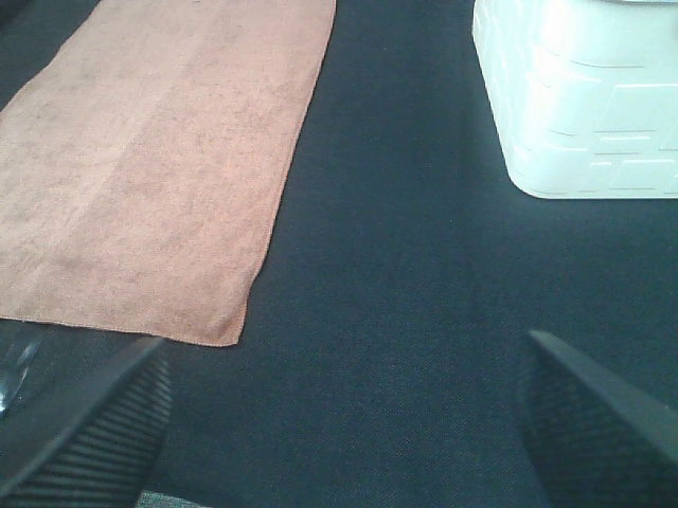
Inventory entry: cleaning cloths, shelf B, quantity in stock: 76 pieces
How far is the bin seen at (577,95) to the point at (532,485)? Tell me briefly.
Answer:
I get 24.0 cm.
Need depth of the point at (310,347) from the camera. Tell me briefly.
Answer:
The camera is 37.0 cm from the point at (310,347).
Depth reading at the bin seen at (577,95)? Tell me briefly.
Answer:
34.3 cm.
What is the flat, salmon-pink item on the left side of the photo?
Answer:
It is a piece of cloth, laid out flat like a towel.
how far away is the point at (484,143) from the camera in this shot
Tell me briefly.
Answer:
It's 48.9 cm away.
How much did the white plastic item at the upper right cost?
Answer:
Can't tell from the photo.
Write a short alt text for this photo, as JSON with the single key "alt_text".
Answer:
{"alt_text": "A pink cloth and a white plastic bin on a dark surface, with two ridged gripper fingers in the foreground."}
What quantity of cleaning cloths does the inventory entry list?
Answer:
76 pieces
